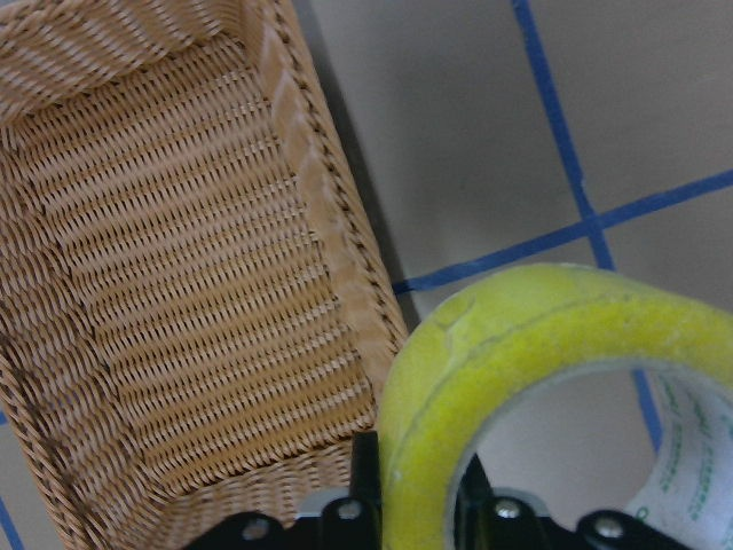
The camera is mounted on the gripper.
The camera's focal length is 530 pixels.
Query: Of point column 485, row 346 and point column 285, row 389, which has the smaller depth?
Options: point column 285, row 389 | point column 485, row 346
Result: point column 485, row 346
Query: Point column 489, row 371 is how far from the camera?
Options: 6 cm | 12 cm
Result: 12 cm
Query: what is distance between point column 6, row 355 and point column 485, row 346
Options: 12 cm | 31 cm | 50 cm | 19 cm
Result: 31 cm
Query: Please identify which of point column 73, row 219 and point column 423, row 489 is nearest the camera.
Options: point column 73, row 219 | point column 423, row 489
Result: point column 423, row 489
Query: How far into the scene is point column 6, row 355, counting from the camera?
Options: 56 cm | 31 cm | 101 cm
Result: 31 cm
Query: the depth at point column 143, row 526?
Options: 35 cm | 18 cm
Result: 35 cm
